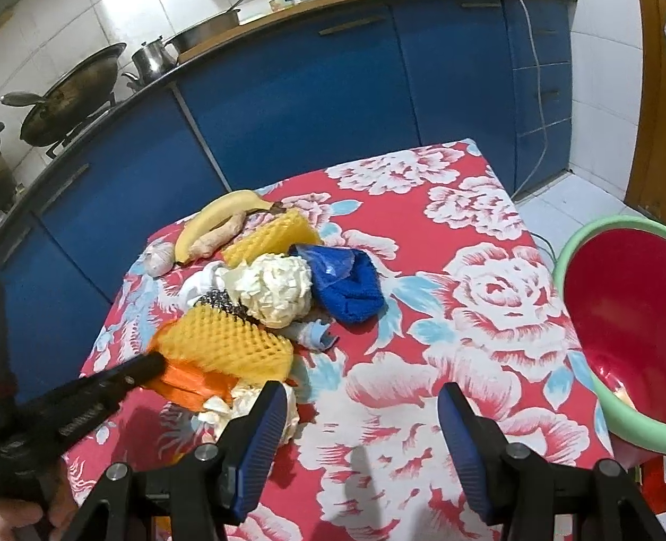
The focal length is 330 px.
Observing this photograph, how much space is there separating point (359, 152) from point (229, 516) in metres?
0.748

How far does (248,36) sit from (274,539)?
0.692 meters

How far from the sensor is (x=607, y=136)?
0.826 meters

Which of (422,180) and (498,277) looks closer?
(498,277)

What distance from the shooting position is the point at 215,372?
20.6 centimetres

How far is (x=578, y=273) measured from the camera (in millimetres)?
262

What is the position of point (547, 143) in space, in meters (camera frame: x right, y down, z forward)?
(0.776, -0.502, 0.953)

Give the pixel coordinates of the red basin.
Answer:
(652, 324)

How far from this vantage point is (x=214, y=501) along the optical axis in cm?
6.0

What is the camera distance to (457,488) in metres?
0.142

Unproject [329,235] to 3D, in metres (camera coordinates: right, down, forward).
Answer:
(-0.004, -0.036, 0.341)

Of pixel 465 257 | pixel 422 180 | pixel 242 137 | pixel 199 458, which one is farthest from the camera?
pixel 242 137

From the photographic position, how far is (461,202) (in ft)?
1.021

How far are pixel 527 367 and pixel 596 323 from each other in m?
0.273

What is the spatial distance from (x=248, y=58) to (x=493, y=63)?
2.131 ft

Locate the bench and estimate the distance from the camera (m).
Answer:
(473, 282), 0.238 m

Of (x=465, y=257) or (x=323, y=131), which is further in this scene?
(x=323, y=131)

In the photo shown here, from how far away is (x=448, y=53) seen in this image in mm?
643

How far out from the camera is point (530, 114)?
0.847m
